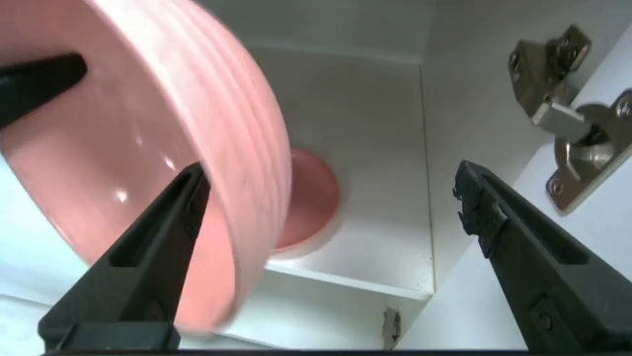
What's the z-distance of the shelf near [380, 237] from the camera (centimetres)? approx. 35.2 centimetres
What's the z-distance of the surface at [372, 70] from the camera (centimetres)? approx. 56.4 centimetres
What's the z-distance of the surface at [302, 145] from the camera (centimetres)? approx. 44.8 centimetres
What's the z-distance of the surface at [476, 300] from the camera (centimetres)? approx. 22.4 centimetres
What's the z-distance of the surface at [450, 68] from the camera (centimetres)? approx. 38.6 centimetres
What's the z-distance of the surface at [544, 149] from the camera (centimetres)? approx. 15.8 centimetres
